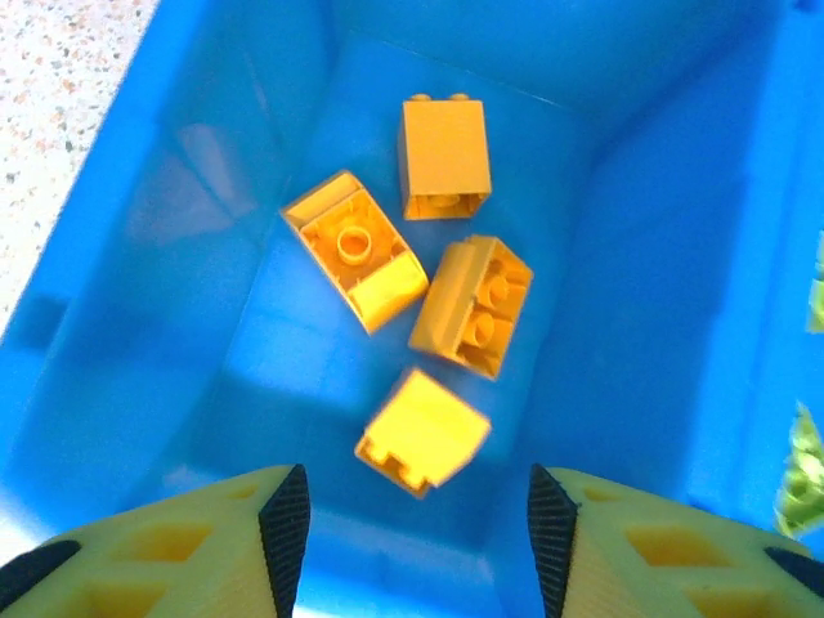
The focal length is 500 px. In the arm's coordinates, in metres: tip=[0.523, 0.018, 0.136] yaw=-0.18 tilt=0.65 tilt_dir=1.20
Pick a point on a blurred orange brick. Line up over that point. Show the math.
Blurred orange brick: at (422, 431)
Where the gripper would land: (387, 446)
Offset right in the image ≈ 0.012 m
Offset up in the image ≈ 0.005 m
Image right, in the arm's axes = (cos(yaw), sin(yaw)) = (cos(-0.18), sin(-0.18)) = (0.984, -0.179)
Image up, in the arm's axes = (-sin(yaw), cos(yaw)) = (0.179, 0.984)
Move = offset right × image right + offset up × image up = 0.012 × (0.984, -0.179) + 0.005 × (0.179, 0.984) = (0.013, 0.003) m
New position = tip + move = (0.523, 0.018) + (0.013, 0.003) = (0.536, 0.021) m
Distance to move = √(0.013² + 0.003²) = 0.013 m
Lined up before the move (within 0.02 m)? 0.013 < 0.02, so yes
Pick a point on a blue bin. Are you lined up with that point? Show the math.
Blue bin: at (644, 258)
Where the gripper would land: (387, 446)
Offset right in the image ≈ 0.077 m
Offset up in the image ≈ 0.060 m
Image right, in the arm's axes = (cos(yaw), sin(yaw)) = (cos(-0.18), sin(-0.18)) = (0.984, -0.179)
Image up, in the arm's axes = (-sin(yaw), cos(yaw)) = (0.179, 0.984)
Move = offset right × image right + offset up × image up = 0.077 × (0.984, -0.179) + 0.060 × (0.179, 0.984) = (0.087, 0.045) m
New position = tip + move = (0.523, 0.018) + (0.087, 0.045) = (0.610, 0.063) m
Distance to move = √(0.087² + 0.045²) = 0.098 m
Lined up (within 0.02 m)? 0.098 ≥ 0.02, so no
